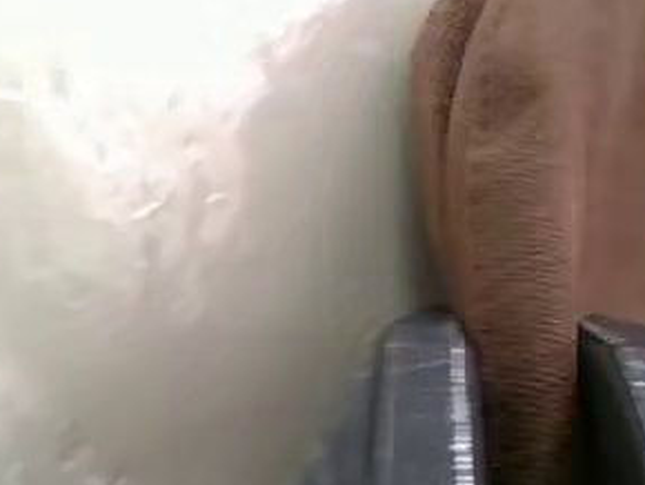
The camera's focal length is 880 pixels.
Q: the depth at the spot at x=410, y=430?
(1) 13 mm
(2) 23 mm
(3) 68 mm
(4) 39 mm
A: (3)
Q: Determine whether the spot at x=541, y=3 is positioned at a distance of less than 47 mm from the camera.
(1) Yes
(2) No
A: (2)
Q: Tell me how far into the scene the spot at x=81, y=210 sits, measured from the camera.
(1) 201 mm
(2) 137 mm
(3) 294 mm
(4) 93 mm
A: (4)
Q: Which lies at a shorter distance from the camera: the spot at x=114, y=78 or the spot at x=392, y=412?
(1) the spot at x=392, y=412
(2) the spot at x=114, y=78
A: (1)
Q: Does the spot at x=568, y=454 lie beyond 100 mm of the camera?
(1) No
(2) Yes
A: (1)
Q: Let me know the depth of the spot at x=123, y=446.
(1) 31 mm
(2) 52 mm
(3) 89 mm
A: (3)
